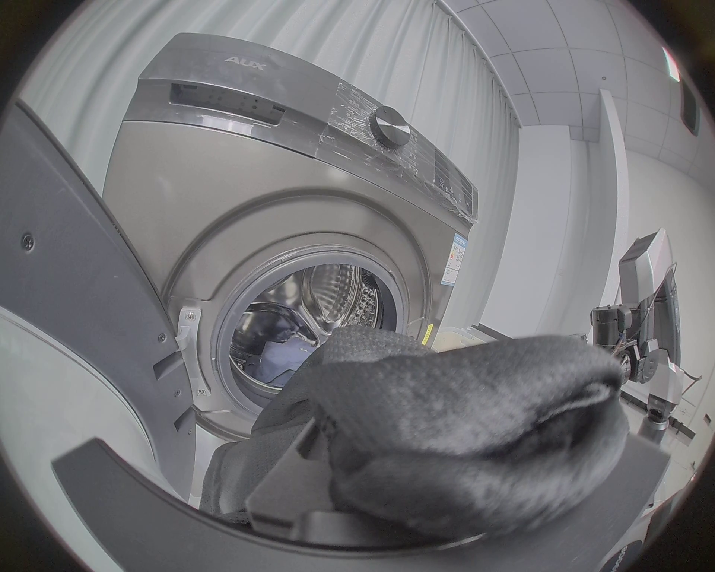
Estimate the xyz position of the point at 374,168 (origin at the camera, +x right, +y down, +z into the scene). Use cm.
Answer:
(2.2, -14.8, 22.1)

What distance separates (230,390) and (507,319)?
8.789ft

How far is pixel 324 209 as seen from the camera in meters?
0.221

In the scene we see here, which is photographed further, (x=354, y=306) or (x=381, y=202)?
(x=354, y=306)

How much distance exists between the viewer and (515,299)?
6.298 feet

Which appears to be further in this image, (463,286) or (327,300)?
(463,286)

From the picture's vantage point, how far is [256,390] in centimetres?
30.0

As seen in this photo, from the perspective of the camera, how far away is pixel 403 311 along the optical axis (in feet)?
1.144

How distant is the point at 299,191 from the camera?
0.630 feet

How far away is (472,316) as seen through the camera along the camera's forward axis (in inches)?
82.41

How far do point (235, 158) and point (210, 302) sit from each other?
0.153 metres

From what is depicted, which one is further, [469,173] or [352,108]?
[469,173]

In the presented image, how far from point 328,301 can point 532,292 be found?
2.414 metres

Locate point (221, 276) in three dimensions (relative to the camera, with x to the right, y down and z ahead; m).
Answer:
(-0.146, -0.010, 0.182)

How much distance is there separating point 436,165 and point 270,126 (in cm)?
25.7

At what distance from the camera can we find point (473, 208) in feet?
1.191

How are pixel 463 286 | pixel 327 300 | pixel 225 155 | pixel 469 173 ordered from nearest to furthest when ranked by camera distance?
1. pixel 225 155
2. pixel 327 300
3. pixel 469 173
4. pixel 463 286

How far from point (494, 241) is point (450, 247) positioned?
1987 mm

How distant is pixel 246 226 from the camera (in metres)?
0.181

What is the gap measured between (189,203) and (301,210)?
0.383 ft

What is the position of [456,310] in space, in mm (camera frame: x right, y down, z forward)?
(980, 243, 1771)

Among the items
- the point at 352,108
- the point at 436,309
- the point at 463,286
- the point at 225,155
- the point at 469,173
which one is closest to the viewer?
the point at 225,155

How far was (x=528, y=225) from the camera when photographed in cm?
179.9
